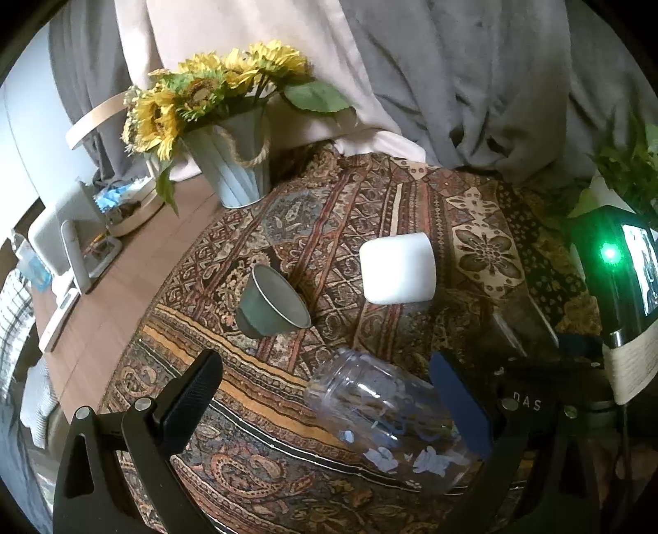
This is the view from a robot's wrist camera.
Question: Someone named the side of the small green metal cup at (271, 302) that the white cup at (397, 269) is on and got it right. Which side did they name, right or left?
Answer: right

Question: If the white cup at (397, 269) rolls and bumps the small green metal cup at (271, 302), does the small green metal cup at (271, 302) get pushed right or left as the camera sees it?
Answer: left

